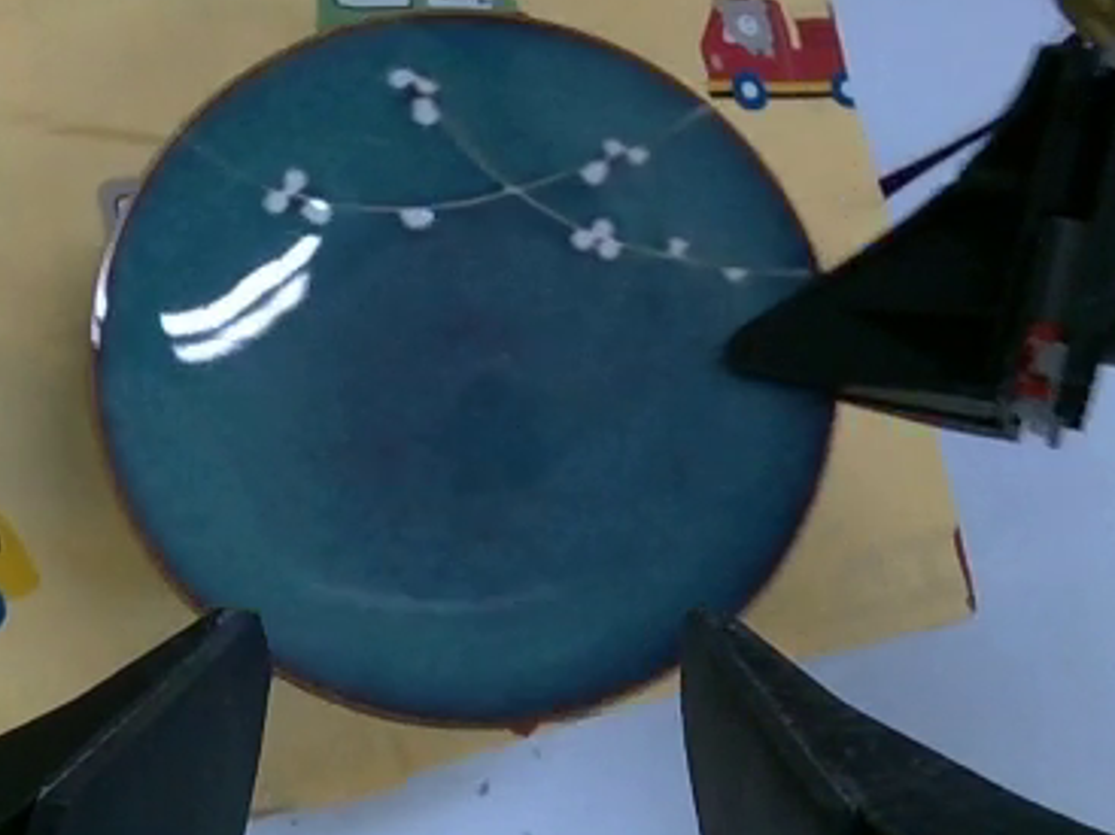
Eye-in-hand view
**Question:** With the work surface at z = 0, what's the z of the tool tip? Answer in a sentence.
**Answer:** The tips are 28.4 centimeters up.

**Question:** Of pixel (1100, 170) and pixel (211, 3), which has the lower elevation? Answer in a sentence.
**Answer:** Pixel (211, 3) is lower.

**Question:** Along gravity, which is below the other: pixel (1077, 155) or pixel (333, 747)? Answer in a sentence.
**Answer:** Pixel (333, 747) is lower.

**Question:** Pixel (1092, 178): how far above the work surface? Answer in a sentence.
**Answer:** Its height is 20.3 centimeters.

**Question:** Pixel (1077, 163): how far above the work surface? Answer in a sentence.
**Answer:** Its height is 20.0 centimeters.

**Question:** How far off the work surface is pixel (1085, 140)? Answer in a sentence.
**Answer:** It's 20.2 centimeters up.

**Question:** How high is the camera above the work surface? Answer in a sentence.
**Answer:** The camera is at 42.6 centimeters.

